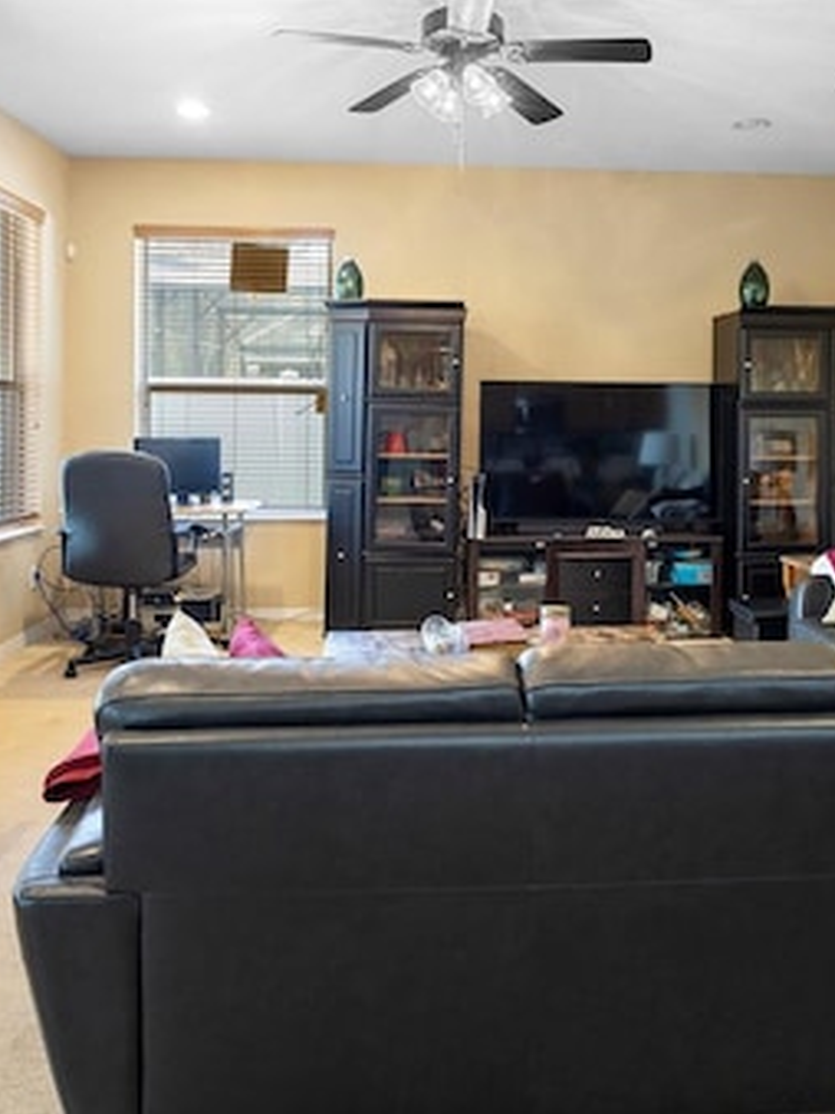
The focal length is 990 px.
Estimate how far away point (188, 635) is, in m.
2.225
